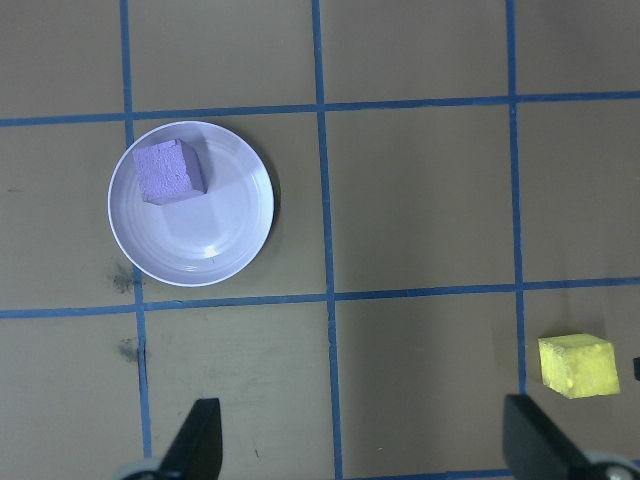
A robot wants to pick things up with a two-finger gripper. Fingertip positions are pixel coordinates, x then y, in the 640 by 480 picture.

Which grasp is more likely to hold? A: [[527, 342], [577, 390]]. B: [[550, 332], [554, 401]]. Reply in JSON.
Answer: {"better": "B", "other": "slips"}

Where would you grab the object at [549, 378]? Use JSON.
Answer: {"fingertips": [[568, 328], [569, 401]]}

